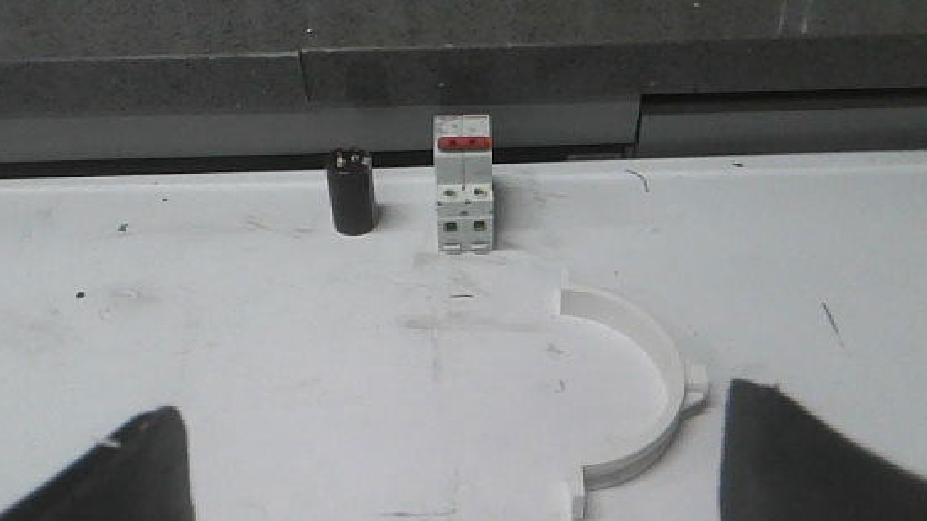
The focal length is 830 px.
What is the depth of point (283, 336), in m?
0.476
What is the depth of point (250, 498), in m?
0.397
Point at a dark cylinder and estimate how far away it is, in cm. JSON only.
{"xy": [348, 166], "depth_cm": 51.1}
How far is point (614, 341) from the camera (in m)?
0.464
